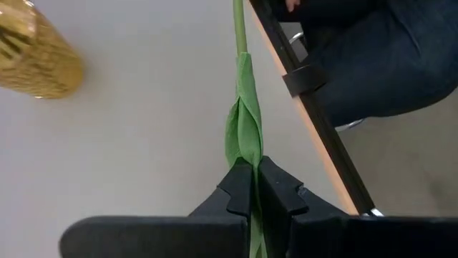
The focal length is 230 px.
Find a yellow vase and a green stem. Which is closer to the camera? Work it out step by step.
Yellow vase: at (36, 53), depth: about 16.8 cm
Green stem: at (243, 129), depth: about 10.5 cm
Comparison: 10.5 < 16.8
Answer: green stem
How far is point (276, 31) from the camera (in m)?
0.274
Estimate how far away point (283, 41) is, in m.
0.272
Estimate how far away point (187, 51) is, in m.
0.255
